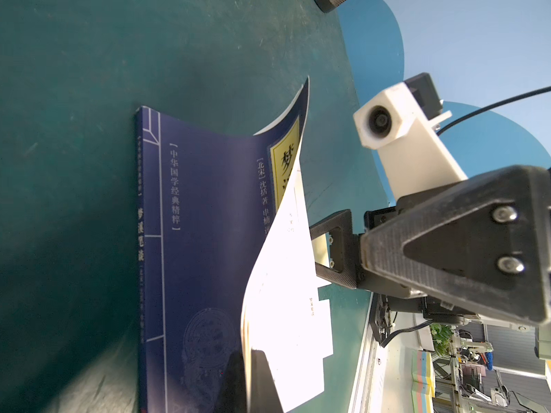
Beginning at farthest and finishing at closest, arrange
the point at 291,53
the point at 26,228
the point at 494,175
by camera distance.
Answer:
the point at 291,53 > the point at 494,175 > the point at 26,228

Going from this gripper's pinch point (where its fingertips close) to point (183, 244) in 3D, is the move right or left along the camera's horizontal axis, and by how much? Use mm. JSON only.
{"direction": "left", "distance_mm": 44}

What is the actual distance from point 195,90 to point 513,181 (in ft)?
0.58

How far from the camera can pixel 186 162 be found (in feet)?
0.45

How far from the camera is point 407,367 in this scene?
594 millimetres

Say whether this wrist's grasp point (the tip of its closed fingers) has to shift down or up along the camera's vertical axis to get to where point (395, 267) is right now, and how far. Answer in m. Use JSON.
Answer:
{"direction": "up", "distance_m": 0.028}

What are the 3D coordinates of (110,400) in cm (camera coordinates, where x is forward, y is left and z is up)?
(9.4, 7.4, -8.2)

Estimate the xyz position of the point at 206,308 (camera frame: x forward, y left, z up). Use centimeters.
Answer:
(13.4, 4.2, -5.8)

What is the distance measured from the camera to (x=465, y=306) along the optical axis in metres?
0.12

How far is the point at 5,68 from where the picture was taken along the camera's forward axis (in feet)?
0.27

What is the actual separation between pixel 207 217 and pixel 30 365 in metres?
0.10

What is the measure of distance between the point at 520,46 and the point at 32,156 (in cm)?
72.6

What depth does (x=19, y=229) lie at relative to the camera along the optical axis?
0.08 meters

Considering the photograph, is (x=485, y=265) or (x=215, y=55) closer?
(x=485, y=265)

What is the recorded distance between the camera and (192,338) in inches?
4.91

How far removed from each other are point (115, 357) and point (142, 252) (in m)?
0.05

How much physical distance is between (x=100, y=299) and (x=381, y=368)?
48.1 centimetres

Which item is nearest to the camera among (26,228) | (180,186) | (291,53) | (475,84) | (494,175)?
(26,228)

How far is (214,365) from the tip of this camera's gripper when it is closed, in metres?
0.06

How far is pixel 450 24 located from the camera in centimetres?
50.7

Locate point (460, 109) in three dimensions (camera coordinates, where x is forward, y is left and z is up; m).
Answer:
(0.552, -0.395, 0.195)

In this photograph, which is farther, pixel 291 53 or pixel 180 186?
pixel 291 53

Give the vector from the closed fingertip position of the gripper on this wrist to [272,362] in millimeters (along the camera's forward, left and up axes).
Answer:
(68, -7, -50)

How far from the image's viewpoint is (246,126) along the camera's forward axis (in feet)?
0.66

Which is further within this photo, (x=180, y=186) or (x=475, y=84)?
(x=475, y=84)

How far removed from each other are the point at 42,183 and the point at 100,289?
48 millimetres

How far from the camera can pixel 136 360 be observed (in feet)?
0.34
